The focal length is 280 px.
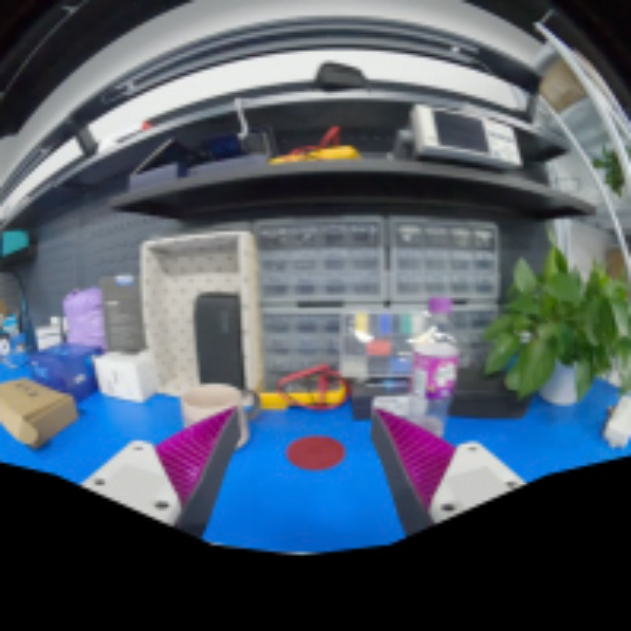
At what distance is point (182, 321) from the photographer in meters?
0.598

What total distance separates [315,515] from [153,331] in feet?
1.630

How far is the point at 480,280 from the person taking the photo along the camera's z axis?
0.546m

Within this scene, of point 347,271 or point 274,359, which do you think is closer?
point 347,271

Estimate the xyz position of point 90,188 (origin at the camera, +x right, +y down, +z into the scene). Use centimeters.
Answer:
(-90.9, -50.6, 74.3)

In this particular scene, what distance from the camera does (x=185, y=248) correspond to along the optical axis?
558 millimetres

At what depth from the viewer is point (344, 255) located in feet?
1.843

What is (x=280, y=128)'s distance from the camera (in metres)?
0.598

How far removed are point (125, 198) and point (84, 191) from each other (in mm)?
674

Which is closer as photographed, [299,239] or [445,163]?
[445,163]

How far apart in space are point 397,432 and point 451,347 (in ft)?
0.677

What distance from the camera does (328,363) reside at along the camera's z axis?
606mm

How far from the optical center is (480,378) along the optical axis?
444mm

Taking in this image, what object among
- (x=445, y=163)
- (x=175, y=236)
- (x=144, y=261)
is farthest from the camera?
(x=175, y=236)

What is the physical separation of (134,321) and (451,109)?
35.94 inches

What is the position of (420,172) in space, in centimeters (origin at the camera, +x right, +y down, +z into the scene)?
(17.7, -23.3, 39.3)

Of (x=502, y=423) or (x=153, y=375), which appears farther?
(x=153, y=375)

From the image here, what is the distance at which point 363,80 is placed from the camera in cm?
42.9

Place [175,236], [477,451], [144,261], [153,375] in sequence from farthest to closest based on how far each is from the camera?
[175,236] > [153,375] > [144,261] > [477,451]

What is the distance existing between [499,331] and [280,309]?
0.459 meters

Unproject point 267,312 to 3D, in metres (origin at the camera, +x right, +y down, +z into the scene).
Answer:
(-0.102, -0.007, 0.593)

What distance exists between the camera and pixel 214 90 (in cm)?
56.9

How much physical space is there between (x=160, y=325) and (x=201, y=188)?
1.049ft
